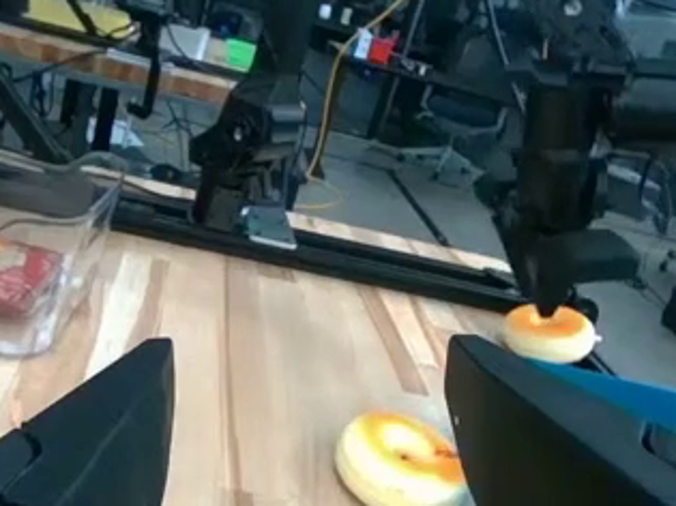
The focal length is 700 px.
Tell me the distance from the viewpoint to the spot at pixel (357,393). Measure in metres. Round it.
0.54 metres.
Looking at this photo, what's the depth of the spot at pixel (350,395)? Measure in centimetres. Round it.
53 centimetres.
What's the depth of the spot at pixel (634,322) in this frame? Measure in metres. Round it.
3.51 metres.
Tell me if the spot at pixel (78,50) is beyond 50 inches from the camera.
Yes.
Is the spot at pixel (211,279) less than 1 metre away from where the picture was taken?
Yes.
